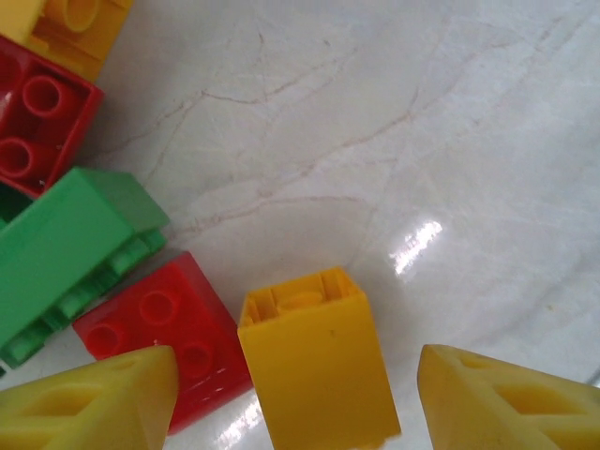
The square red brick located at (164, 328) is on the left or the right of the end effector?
left

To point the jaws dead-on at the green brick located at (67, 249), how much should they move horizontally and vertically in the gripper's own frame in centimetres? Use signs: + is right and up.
(-5.2, 3.1)

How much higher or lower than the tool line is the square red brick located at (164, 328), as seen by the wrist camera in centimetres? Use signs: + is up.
0.4

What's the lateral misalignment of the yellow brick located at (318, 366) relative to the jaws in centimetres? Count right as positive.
0.5

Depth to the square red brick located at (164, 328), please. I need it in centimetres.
9.9

